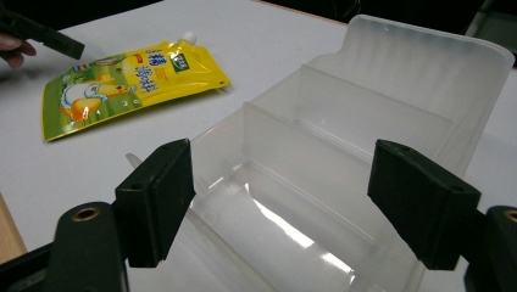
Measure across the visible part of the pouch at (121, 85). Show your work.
True size ~ 20.3 cm
Opposite edges: (41, 110), (213, 57)
Size in pixels = sqrt((213 - 41)**2 + (110 - 57)**2) = 180 px
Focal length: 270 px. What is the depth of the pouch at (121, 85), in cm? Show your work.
Distance from the camera = focal length * true size / size in pixels = 270 * 20.3 / 180 = 30.4 cm
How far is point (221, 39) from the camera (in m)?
0.423
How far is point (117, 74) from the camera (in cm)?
31.5
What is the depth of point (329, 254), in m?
0.177
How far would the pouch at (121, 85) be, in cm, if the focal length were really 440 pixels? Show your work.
Distance from the camera = focal length * true size / size in pixels = 440 * 20.3 / 180 = 49.6 cm
